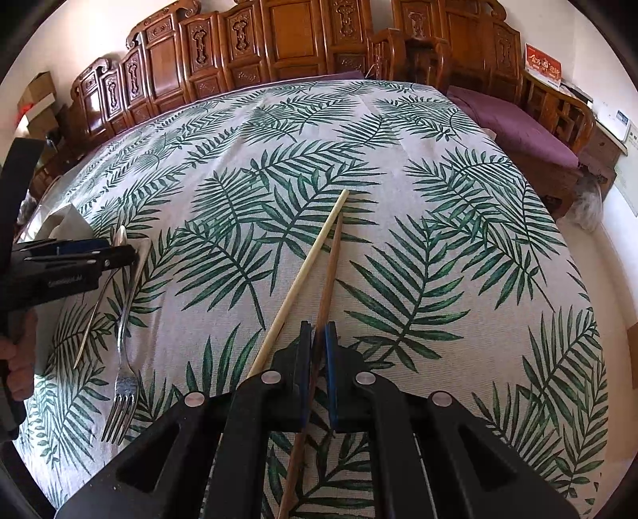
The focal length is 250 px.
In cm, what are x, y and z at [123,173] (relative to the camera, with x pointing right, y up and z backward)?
(-33.5, 16.6, -30.0)

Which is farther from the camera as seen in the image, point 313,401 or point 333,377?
point 313,401

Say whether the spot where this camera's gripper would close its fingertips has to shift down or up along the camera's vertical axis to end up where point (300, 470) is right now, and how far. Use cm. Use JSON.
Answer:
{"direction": "down", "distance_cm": 6.2}

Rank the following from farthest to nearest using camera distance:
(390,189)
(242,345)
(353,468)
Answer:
(390,189) > (242,345) > (353,468)

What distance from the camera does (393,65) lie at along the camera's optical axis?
0.421m

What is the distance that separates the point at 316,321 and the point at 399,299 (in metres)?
0.050

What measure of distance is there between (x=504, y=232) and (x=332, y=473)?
0.207 m

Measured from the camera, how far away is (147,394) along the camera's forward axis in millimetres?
114

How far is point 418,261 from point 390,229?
0.032 meters

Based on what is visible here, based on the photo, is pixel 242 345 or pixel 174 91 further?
pixel 174 91

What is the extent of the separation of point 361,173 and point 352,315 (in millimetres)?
132

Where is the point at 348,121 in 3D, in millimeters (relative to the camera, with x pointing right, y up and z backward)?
(40, 190, -275)

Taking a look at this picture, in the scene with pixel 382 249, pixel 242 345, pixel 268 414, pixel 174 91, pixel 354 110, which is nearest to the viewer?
pixel 268 414

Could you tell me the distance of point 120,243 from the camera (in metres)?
0.177

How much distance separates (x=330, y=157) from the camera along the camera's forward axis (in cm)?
22.6

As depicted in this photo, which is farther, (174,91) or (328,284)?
(174,91)

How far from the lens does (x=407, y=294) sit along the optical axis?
0.139 m

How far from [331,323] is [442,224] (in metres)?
0.116

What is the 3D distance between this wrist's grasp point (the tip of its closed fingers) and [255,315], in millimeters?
41

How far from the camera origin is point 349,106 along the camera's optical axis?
310 mm

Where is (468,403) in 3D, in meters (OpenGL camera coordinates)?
(0.081, -0.071, -0.099)

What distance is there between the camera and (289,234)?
173 millimetres

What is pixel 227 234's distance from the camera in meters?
0.180

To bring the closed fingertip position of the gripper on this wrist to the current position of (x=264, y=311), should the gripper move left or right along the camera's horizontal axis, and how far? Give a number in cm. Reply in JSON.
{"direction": "left", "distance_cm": 3.3}

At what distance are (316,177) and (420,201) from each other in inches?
3.60

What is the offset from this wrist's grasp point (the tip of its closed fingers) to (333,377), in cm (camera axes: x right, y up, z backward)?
(0.4, -0.2, 4.7)

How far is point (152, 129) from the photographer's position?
417 millimetres
